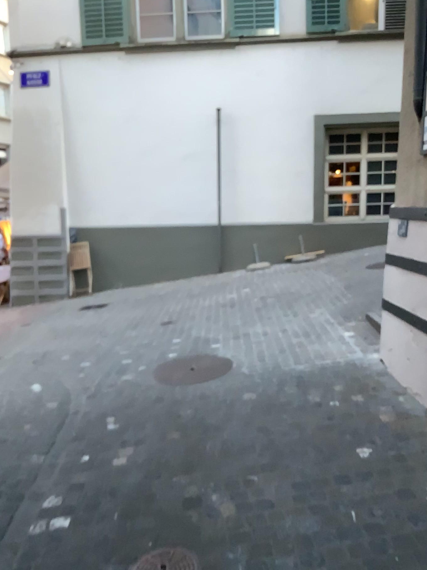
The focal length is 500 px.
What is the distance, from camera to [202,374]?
13.9 feet

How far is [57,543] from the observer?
7.41 ft

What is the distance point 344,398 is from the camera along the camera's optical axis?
3.41 metres

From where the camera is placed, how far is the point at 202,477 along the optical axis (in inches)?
105

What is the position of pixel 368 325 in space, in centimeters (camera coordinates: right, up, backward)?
(153, -40, -497)

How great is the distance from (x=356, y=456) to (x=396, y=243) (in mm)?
1607

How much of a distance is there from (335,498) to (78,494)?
130cm

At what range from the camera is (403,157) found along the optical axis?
135 inches

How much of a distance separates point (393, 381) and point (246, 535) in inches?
72.1

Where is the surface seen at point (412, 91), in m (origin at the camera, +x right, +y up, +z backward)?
(1.30, 1.26, -3.27)

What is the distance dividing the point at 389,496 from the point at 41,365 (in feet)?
11.6

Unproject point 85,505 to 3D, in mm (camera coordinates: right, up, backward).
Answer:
(-635, -1093, -2513)

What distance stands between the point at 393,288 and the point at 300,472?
5.40 feet

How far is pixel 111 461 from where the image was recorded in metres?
2.93

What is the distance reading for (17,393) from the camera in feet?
13.4

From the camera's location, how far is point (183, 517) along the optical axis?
2.35 metres

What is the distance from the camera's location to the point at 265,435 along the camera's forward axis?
3.03 meters

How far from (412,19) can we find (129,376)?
341 cm
